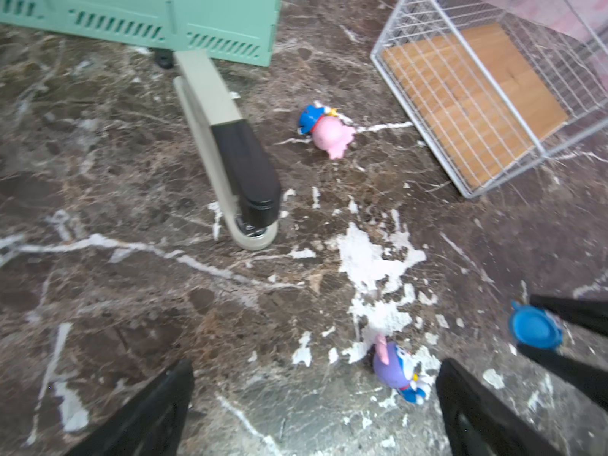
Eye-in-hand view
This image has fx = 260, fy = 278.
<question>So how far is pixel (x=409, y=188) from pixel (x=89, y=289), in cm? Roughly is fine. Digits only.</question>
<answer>27</answer>
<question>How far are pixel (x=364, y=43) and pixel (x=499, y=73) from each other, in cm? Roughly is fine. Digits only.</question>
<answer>22</answer>
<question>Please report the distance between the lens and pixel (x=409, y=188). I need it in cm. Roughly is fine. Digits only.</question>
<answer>26</answer>
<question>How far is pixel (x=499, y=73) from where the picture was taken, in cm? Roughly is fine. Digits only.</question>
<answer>37</answer>
